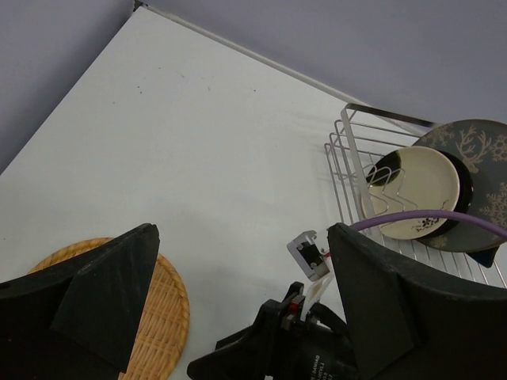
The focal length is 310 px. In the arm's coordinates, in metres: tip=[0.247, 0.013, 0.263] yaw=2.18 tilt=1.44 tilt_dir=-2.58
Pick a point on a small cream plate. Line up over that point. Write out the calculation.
Small cream plate: at (414, 178)
Where the gripper would land: (178, 314)
Gap right in the image ≈ 0.328 m
Gap up in the image ≈ 0.205 m
Image right, in the arm's axes = (cos(yaw), sin(yaw)) = (cos(2.18), sin(2.18)) = (-0.572, 0.820)
Image up, in the arm's axes = (-sin(yaw), cos(yaw)) = (-0.820, -0.572)
Move = gap right · image right + gap up · image up = 0.328 · (-0.572, 0.820) + 0.205 · (-0.820, -0.572) = (-0.356, 0.152) m
New position = tip + move = (0.247, 0.013) + (-0.356, 0.152) = (-0.109, 0.165) m
Length of the move = √((-0.356)² + 0.152²) = 0.387 m
Already lined up (within 0.02 m)? 0.387 ≥ 0.02, so no
